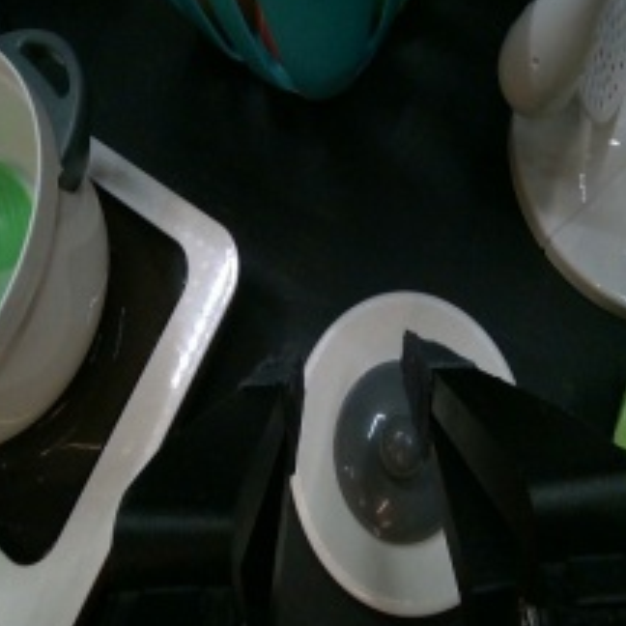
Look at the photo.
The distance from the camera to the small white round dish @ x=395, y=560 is 182 mm.
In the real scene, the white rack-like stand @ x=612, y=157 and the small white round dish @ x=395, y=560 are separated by 167 mm, point to point.
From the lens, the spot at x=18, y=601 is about 180 mm away.
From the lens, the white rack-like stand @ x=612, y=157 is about 201 mm away.
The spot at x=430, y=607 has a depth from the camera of 176 mm.
